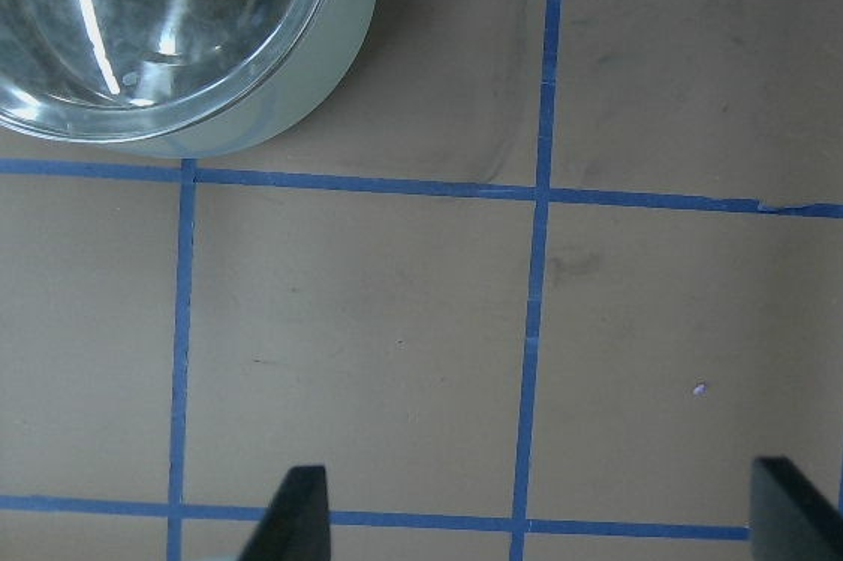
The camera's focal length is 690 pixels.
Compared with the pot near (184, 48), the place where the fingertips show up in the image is lower.
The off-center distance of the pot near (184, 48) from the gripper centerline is 19.5 centimetres to the left.
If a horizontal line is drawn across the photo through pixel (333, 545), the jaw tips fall above it.
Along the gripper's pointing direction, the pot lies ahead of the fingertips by 27.7 centimetres.
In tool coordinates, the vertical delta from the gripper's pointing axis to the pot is 13.8 centimetres up.
